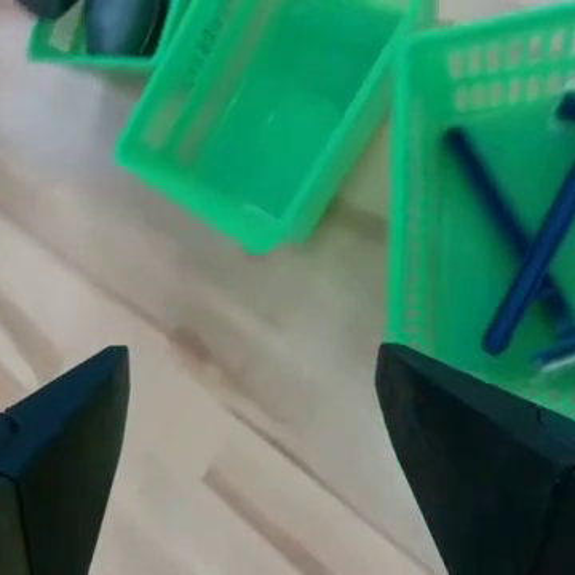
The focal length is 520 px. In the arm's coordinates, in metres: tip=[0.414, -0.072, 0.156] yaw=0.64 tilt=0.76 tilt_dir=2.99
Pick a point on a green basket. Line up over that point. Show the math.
Green basket: at (489, 72)
Where the gripper would land: (427, 366)
Offset right in the picture ≈ 0.038 m
Offset up in the picture ≈ 0.119 m
Picture right, in the arm's axes = (cos(yaw), sin(yaw)) = (cos(0.64), sin(0.64)) = (0.802, 0.597)
Picture up, in the arm's axes = (-sin(yaw), cos(yaw)) = (-0.597, 0.802)
Move = offset right × picture right + offset up × picture up = 0.038 × (0.802, 0.597) + 0.119 × (-0.597, 0.802) = (-0.041, 0.118) m
New position = tip + move = (0.414, -0.072) + (-0.041, 0.118) = (0.373, 0.046) m
Length of the move = √((-0.041)² + 0.118²) = 0.125 m
Lined up already (within 0.02 m)? 0.125 ≥ 0.02, so no
